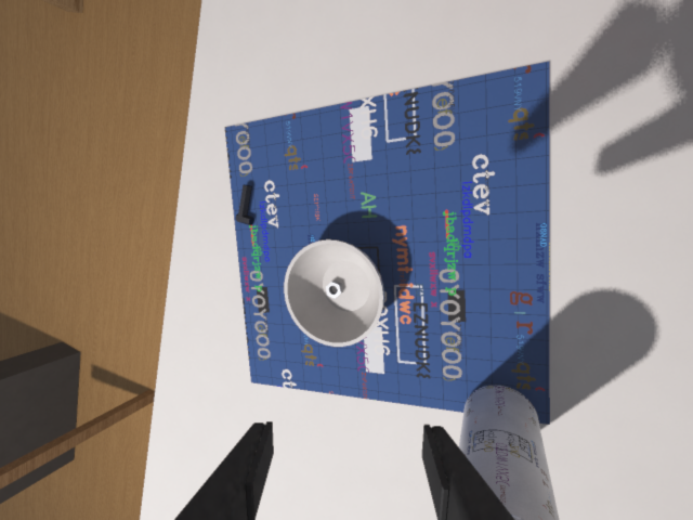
The camera sees the bowl at x=326, y=310 at a depth of 32 centimetres.
The depth at the nut at x=330, y=289 is 32 centimetres.
Looking through the camera, the hex key at x=245, y=206 is about 34 centimetres away.
Between the point at x=433, y=233 and the point at x=187, y=289, the one that lies farther from the camera is the point at x=187, y=289.
Measured from the camera, the can at x=509, y=451 is 20 centimetres away.
The point at x=3, y=425 has a depth from the camera of 175 centimetres.
The range from the camera to the point at x=500, y=457 is 19 centimetres.
From the lens, the point at x=235, y=286 is about 37 centimetres away.
